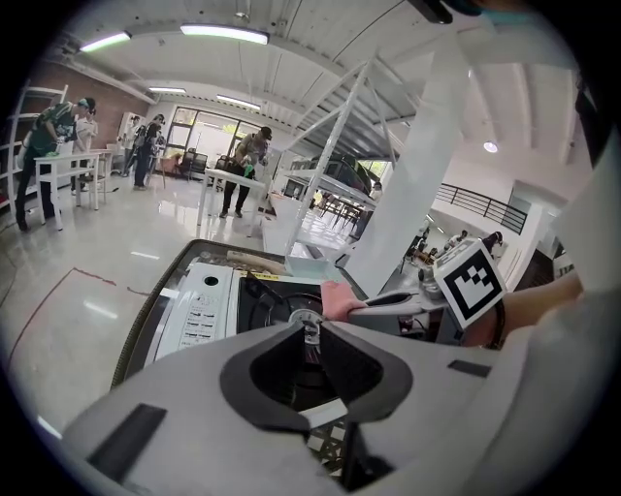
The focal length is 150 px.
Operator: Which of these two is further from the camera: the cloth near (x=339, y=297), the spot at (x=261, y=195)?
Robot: The spot at (x=261, y=195), it's more distant.
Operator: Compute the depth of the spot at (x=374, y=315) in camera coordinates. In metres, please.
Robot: I'd estimate 0.166 m.
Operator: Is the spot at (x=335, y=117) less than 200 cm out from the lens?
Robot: yes
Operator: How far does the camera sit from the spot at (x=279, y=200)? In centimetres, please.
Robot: I'd say 203.0 cm.
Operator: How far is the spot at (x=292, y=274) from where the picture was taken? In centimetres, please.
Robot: It's roughly 41.2 cm from the lens.
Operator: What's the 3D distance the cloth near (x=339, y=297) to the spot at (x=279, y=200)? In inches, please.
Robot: The distance is about 79.6 in.
